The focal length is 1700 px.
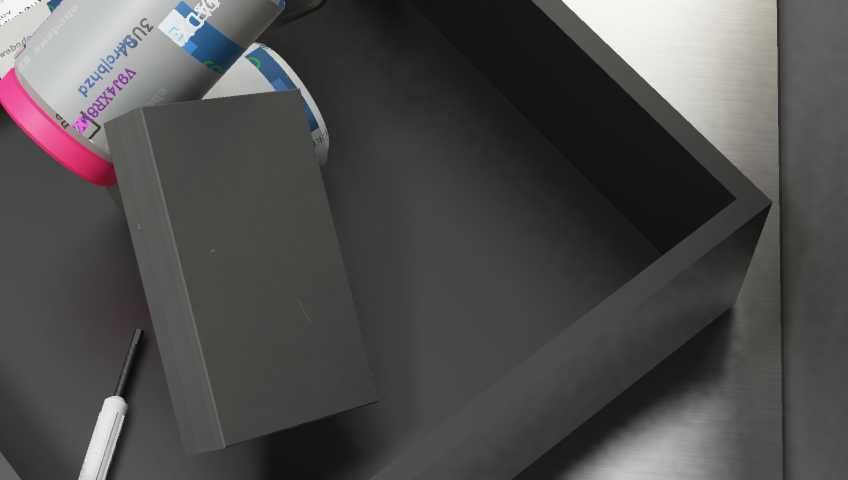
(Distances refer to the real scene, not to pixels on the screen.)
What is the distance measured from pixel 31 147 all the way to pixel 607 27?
0.369m

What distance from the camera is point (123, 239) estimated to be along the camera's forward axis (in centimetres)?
100.8

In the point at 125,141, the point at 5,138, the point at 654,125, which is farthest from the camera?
the point at 5,138

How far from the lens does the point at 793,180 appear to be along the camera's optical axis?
99.6cm

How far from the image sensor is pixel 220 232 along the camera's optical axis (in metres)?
0.859

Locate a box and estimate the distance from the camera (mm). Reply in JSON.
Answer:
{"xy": [240, 266], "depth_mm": 864}

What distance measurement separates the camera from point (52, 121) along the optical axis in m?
0.867

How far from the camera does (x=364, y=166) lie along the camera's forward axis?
3.384 ft

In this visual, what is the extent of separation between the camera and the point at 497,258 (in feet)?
3.287

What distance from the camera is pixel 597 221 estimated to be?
3.325ft

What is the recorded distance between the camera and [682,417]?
3.144 ft

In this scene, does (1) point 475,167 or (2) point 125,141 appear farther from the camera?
(1) point 475,167

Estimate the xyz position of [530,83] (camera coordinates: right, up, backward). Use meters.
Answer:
(0.063, 0.093, -1.013)

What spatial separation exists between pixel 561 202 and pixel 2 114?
34.9 centimetres

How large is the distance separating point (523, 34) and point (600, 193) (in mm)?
111

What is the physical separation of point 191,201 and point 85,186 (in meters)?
0.195

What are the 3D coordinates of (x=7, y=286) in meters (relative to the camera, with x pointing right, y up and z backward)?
(-0.244, -0.027, -0.993)

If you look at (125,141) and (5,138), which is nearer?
(125,141)
